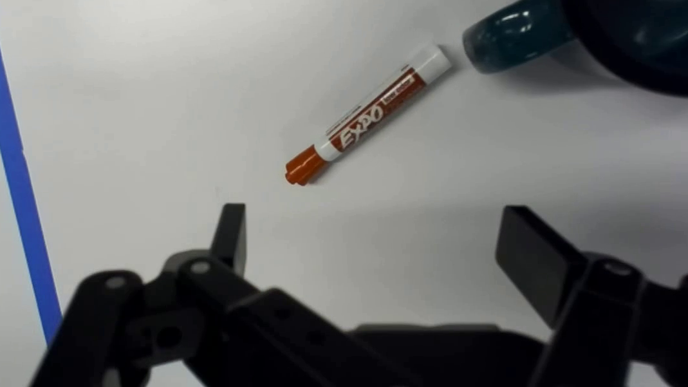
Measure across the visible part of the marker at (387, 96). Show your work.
True span ≈ 12.1 cm
Endpoints: (285, 179), (443, 52)
Span in pixels = √((443 − 285)² + (179 − 52)²) = 203 px
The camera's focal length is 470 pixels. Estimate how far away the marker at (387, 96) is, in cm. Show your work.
Distance = focal length × true span ÷ span in pixels = 470 × 12.1 ÷ 203 = 28.0 cm
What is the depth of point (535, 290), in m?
0.14
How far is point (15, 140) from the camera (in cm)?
37.8
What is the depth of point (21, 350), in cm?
43.2
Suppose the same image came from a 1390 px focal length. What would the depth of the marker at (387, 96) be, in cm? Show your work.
Distance = focal length × true span ÷ span in pixels = 1390 × 12.1 ÷ 203 = 82.9 cm
